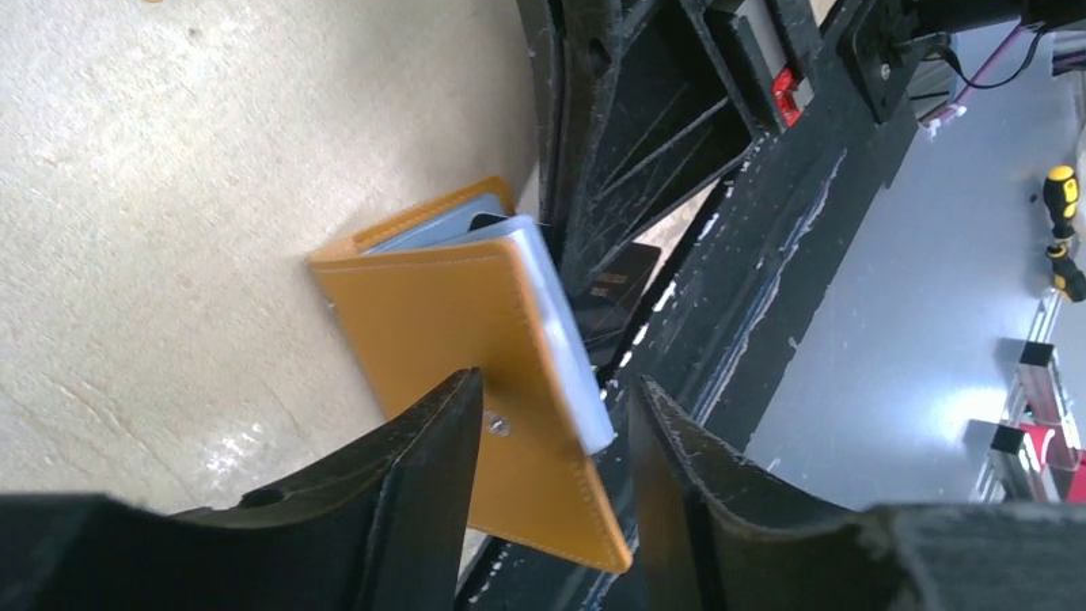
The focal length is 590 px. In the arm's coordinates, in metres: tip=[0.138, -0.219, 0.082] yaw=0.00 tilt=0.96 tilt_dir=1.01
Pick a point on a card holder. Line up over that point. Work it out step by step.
Card holder: pixel (437, 315)
Where the gripper would land: (553, 385)
Error right in the image ~ -0.020 m
Error up in the image ~ 0.016 m
Image right, in the arm's axes = (cos(yaw), sin(yaw)) = (cos(0.00), sin(0.00)) = (1.000, 0.000)
Image up, in the arm's axes = (-sin(yaw), cos(yaw)) = (0.000, 1.000)
Move = error right * image right + error up * image up = -0.020 * (1.000, 0.000) + 0.016 * (0.000, 1.000) = (-0.020, 0.016) m
Target = tip + move = (0.138, -0.219) + (-0.020, 0.016) = (0.118, -0.203) m
Distance to move = sqrt((-0.020)**2 + 0.016**2) = 0.026 m
Lined up already (within 0.02 m)? 0.026 >= 0.02, so no
